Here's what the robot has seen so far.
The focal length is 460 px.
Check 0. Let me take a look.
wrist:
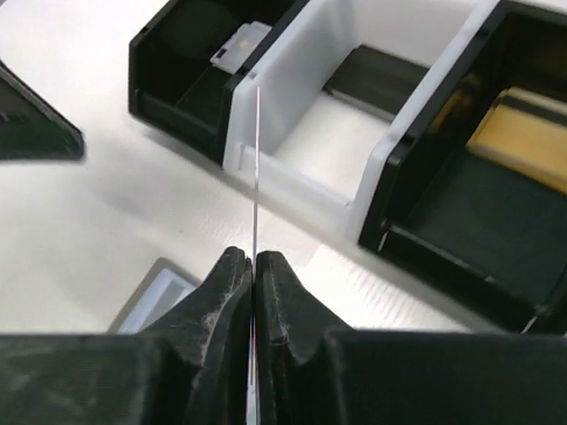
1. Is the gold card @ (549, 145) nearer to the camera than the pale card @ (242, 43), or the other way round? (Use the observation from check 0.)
The gold card.
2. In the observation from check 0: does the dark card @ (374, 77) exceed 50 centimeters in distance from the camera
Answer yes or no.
No
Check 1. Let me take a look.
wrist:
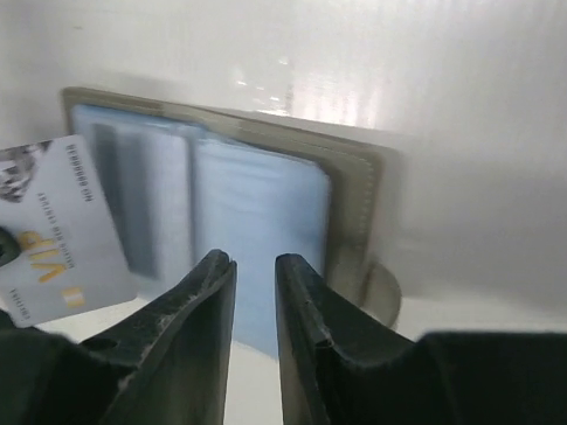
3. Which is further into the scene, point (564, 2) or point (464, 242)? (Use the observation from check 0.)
Point (564, 2).
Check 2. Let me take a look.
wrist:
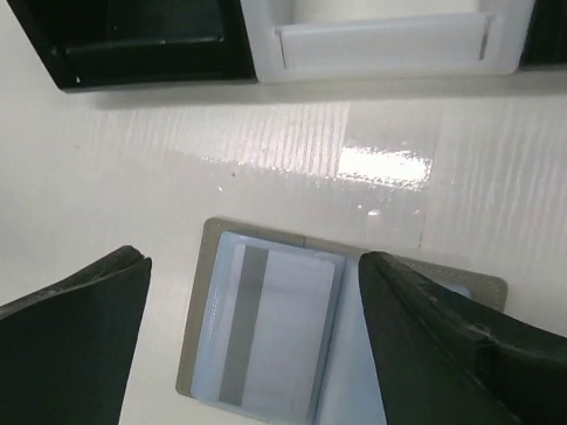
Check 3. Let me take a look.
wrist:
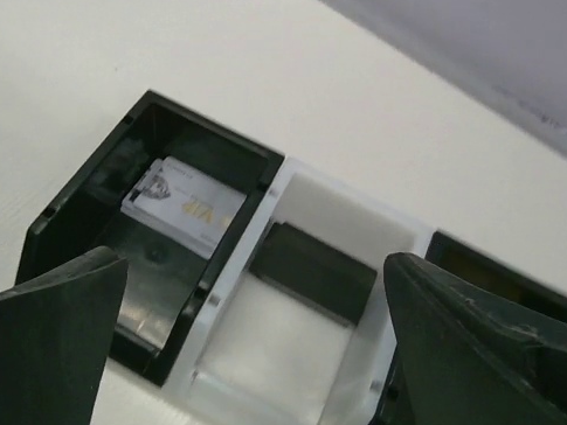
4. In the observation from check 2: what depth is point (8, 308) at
9.0 centimeters or so.
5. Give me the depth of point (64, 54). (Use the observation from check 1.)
20.9 centimeters, roughly.
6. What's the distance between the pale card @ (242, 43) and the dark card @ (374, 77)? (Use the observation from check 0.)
13.7 centimeters or so.
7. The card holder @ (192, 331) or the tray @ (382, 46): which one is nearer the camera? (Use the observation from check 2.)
I'd say the tray.
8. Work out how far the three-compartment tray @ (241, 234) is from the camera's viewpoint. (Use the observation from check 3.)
Depth: 31.1 centimeters.
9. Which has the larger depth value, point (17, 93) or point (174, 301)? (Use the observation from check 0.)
It's point (174, 301).
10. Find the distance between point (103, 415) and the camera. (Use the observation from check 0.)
Estimated at 3.0 centimeters.
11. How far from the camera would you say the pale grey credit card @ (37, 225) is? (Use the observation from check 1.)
17.7 centimeters.
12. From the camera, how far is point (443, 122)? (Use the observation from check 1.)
14.9 centimeters or so.
